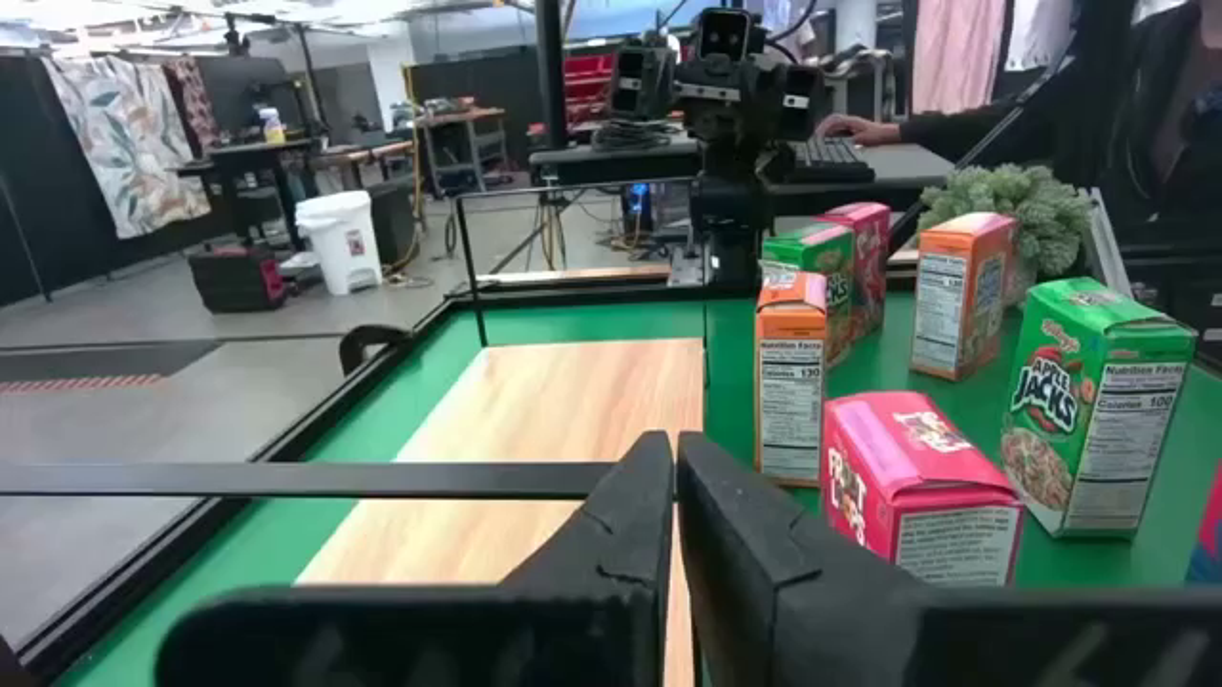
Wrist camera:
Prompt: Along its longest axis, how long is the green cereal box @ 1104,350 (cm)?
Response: 13.1 centimetres.

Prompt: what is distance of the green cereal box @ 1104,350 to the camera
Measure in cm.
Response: 28.2 centimetres.

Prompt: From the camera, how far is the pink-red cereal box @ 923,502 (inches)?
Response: 7.6 inches.

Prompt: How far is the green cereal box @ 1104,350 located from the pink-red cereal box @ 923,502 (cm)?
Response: 16.3 centimetres.

